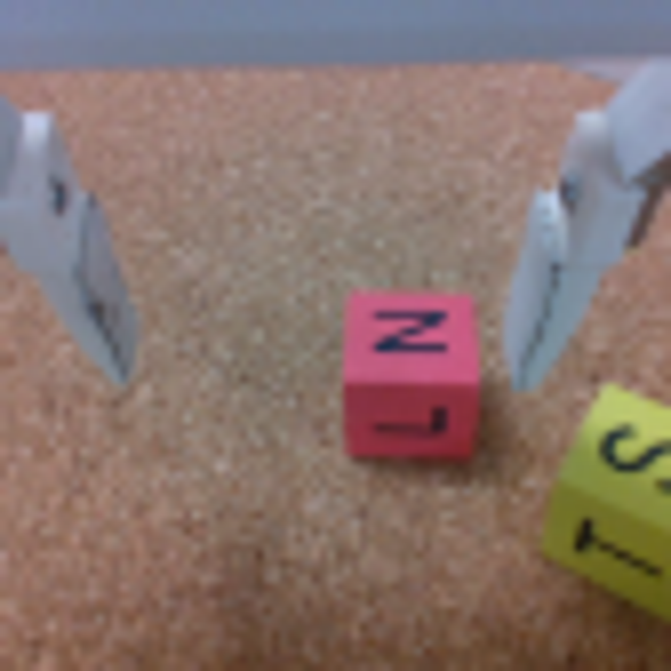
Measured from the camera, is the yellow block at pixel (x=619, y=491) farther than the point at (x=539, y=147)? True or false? false
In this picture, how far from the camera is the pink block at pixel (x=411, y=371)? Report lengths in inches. 8.4
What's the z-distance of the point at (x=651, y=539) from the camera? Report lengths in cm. 19.0
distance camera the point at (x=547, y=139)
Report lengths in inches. 13.5
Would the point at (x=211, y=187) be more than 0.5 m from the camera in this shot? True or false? false
